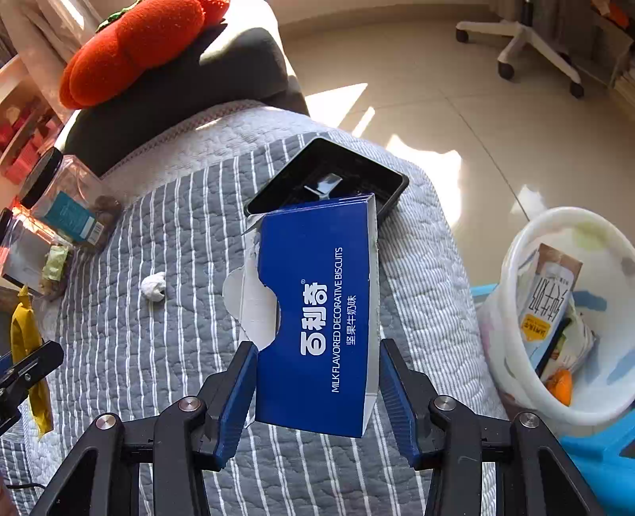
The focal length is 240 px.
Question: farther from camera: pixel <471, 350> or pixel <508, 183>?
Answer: The more distant is pixel <508, 183>.

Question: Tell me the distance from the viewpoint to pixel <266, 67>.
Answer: 33.9 cm or so.

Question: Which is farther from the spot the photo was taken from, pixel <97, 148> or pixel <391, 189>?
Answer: Farther: pixel <97, 148>

